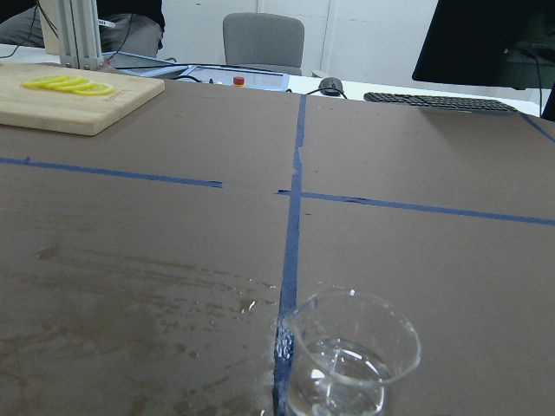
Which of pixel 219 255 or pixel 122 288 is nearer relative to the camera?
pixel 122 288

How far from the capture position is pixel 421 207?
0.393 meters

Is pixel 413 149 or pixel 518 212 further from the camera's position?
pixel 413 149

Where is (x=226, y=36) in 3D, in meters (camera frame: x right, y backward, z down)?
(-0.263, -2.035, -0.863)

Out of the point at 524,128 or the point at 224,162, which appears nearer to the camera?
the point at 224,162

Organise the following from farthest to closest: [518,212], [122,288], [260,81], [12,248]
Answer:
[260,81], [518,212], [12,248], [122,288]

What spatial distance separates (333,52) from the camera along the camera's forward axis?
2495mm

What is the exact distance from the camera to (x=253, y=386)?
0.202 meters

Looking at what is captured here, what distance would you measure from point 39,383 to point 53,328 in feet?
0.115

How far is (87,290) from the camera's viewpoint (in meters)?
0.249

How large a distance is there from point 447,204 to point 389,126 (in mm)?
246

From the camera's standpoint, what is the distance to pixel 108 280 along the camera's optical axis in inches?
10.18

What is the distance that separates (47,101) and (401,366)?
1.670ft

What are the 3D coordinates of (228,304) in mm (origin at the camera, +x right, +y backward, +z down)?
(-31, -251, 61)

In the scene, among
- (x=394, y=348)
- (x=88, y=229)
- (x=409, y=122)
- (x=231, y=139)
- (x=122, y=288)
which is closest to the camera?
(x=394, y=348)

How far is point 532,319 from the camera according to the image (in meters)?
0.267

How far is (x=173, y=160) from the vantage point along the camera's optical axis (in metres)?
0.432

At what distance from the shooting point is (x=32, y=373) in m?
0.196

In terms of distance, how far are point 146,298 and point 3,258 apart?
10.6cm

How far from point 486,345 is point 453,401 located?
0.176 ft

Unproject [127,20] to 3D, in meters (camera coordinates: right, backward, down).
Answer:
(-0.575, -1.528, -0.712)

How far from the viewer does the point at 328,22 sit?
2.414 m

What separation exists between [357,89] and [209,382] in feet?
3.963
